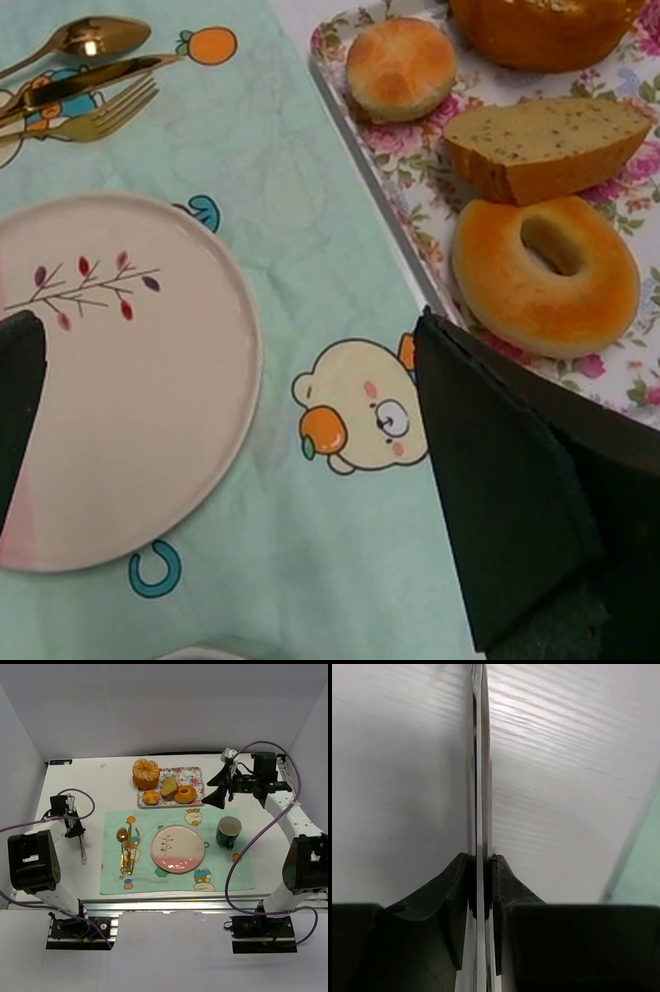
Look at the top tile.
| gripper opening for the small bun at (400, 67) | 6.4 cm |
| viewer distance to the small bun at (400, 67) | 39.5 cm |
